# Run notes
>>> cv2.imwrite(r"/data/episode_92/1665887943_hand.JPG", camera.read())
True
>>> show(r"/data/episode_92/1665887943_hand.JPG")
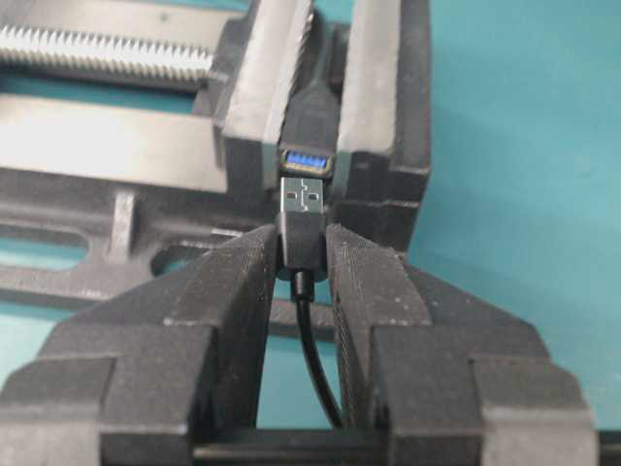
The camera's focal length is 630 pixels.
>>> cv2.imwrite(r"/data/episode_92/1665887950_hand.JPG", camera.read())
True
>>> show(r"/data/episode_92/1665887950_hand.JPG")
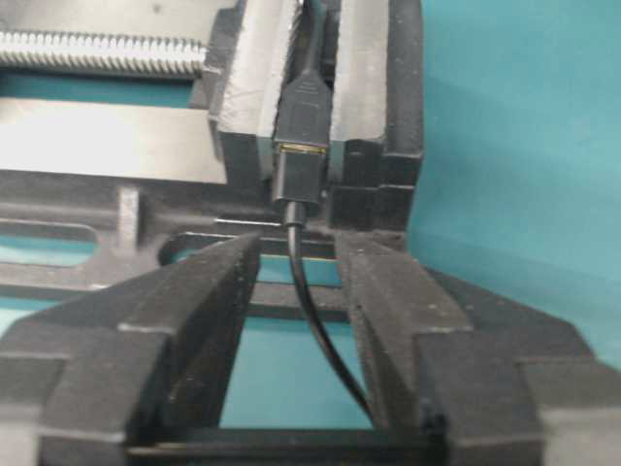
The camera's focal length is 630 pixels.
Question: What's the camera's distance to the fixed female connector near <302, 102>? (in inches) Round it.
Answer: 8 inches

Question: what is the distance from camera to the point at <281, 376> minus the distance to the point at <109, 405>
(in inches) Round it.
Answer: 5 inches

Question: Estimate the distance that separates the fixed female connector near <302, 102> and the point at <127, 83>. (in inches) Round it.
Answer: 4 inches

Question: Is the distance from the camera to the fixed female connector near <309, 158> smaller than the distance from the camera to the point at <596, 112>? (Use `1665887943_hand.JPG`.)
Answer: yep

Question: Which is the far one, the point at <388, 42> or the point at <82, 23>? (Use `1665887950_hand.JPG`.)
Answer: the point at <82, 23>

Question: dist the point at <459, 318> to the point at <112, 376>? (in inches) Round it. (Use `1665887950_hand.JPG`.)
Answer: 2 inches

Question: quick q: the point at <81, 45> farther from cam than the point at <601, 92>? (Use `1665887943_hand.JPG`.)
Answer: nope

